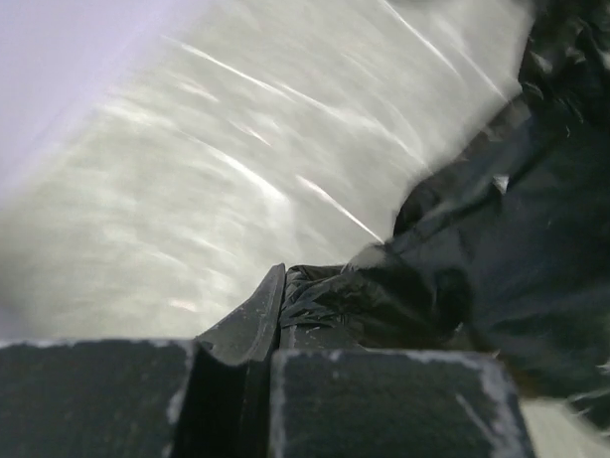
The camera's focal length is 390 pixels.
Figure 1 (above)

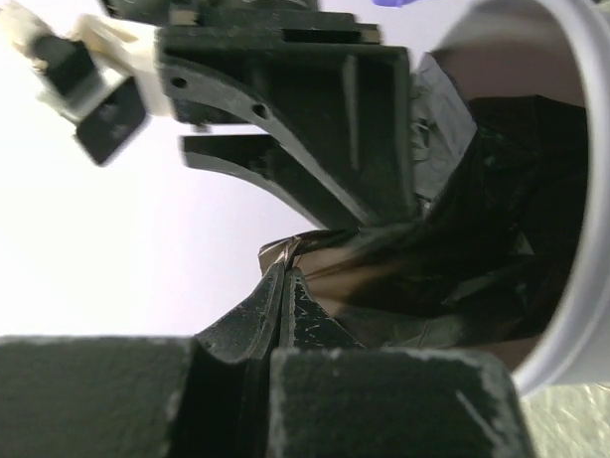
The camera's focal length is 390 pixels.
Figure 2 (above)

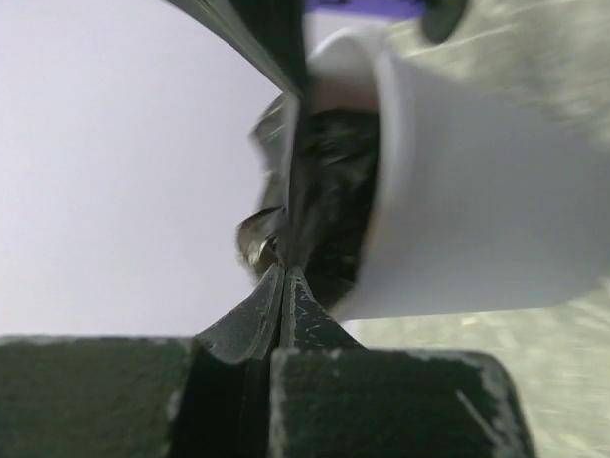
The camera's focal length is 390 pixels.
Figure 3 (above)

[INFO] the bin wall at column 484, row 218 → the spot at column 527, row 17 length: 36 cm
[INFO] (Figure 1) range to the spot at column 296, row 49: 46 cm
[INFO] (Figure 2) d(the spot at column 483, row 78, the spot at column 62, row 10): 64 cm
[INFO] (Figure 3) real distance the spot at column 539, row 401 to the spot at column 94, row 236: 63 cm
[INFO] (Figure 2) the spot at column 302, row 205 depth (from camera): 20 cm
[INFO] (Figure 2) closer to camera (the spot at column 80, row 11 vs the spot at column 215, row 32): The spot at column 215, row 32
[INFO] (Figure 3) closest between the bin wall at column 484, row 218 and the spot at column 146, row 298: The bin wall at column 484, row 218
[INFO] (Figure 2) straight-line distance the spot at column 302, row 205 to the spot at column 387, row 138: 6 cm
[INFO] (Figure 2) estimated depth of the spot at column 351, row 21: 17 cm
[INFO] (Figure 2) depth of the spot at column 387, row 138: 16 cm
